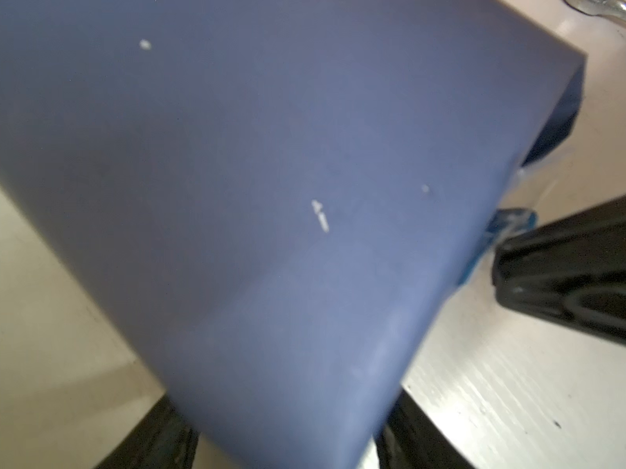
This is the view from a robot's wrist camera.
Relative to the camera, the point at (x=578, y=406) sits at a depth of 13.0 cm.
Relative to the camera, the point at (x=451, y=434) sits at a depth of 11.4 cm.
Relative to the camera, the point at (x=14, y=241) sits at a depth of 9.8 cm.
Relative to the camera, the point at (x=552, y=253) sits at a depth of 7.0 cm.
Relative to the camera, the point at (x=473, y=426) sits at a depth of 11.7 cm.
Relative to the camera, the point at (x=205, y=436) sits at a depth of 6.7 cm.
